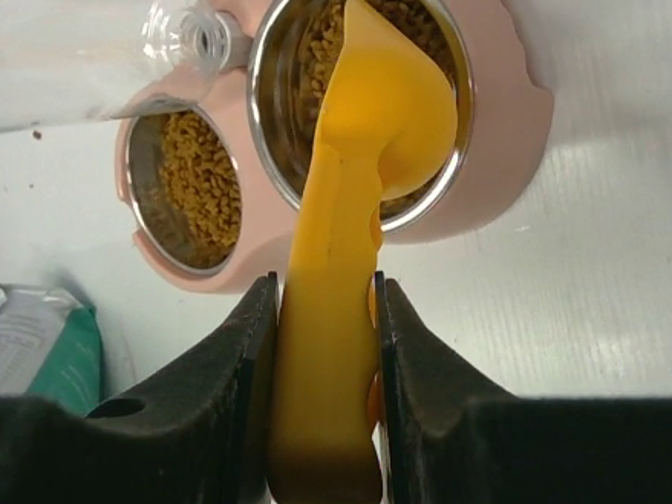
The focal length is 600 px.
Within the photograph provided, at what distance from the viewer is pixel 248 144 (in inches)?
13.26

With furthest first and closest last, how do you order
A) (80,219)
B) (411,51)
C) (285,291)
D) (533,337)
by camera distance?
(80,219)
(533,337)
(411,51)
(285,291)

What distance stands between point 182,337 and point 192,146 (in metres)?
0.196

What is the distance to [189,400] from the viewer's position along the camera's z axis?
79 millimetres

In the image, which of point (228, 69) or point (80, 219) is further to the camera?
point (80, 219)

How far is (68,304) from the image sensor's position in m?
0.575

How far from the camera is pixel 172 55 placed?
11.48 inches

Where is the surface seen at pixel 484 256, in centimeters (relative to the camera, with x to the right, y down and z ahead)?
(8.0, 0.2, 32.1)

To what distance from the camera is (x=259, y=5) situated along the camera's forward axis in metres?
0.307

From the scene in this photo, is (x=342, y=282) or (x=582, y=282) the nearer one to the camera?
(x=342, y=282)

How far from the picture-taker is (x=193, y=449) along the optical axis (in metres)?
0.064

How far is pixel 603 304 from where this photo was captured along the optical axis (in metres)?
0.288

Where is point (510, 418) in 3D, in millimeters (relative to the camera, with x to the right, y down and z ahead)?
(10, 10, 35)

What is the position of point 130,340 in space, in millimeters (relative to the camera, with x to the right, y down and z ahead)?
(-189, 81, 566)

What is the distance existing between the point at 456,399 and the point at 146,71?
0.253m

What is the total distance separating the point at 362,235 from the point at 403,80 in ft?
0.232

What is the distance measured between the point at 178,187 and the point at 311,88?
139mm

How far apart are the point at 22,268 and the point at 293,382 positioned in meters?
0.647

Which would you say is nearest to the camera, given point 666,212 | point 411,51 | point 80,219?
point 411,51

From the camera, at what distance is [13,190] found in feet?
2.100

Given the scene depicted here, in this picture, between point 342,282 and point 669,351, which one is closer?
point 342,282

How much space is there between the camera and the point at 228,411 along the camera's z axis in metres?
0.080

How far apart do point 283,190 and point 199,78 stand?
7.4cm
